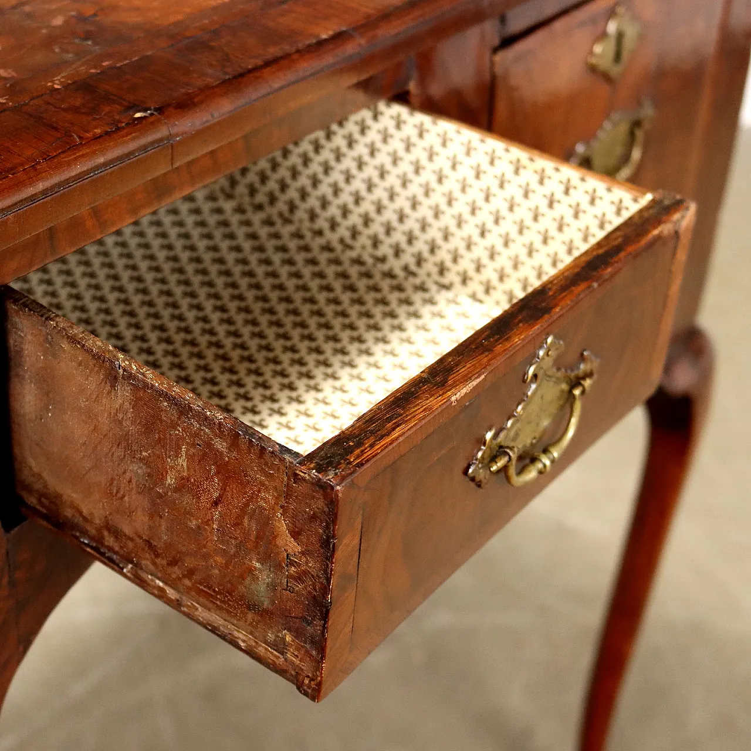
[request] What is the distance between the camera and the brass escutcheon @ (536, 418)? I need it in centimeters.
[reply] 85.1
